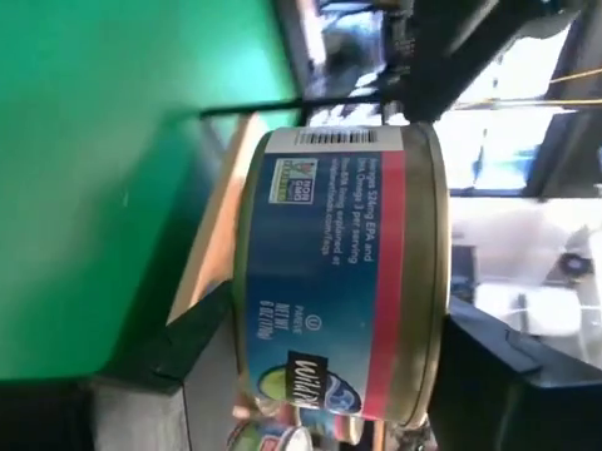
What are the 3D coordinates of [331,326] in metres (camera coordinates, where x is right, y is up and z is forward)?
(0.006, -0.021, 0.084)

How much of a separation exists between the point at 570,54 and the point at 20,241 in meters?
3.650

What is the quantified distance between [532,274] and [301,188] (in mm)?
4543

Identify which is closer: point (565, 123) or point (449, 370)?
point (449, 370)

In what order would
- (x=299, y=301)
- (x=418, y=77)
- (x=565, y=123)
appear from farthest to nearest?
(x=565, y=123)
(x=418, y=77)
(x=299, y=301)

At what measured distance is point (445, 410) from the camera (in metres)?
0.080

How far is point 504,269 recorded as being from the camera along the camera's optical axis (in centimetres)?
411.6

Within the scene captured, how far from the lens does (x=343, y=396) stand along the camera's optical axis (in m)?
0.089

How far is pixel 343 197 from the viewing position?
0.290 ft

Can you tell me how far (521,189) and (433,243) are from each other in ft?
14.631

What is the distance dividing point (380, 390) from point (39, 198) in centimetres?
18.0

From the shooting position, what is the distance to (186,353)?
65 millimetres

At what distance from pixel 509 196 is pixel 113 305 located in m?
4.436

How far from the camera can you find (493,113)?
3510 mm

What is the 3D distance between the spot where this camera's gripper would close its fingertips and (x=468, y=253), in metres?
4.478

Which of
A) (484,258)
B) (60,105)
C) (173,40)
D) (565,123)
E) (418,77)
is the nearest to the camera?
(418,77)

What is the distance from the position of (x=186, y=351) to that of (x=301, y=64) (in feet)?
1.838

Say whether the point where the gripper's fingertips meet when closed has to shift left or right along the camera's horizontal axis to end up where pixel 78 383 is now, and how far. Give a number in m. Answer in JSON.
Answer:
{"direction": "left", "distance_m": 0.026}

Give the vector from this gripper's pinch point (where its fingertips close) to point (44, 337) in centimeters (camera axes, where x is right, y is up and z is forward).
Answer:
(-13.1, -3.6, 8.2)

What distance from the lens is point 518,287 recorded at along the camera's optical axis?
4.052 m

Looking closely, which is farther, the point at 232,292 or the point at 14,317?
the point at 14,317

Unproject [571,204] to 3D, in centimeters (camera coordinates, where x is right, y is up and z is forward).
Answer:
(254.1, 19.4, 388.9)

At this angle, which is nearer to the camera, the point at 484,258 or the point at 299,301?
the point at 299,301

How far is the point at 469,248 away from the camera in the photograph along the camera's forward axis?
423.2cm

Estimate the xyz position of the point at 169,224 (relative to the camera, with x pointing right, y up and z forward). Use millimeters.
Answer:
(-95, 0, 291)

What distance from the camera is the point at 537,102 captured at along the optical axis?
129.40 inches

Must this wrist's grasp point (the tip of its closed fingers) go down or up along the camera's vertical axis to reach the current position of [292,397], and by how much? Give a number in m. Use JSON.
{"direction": "down", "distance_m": 0.020}
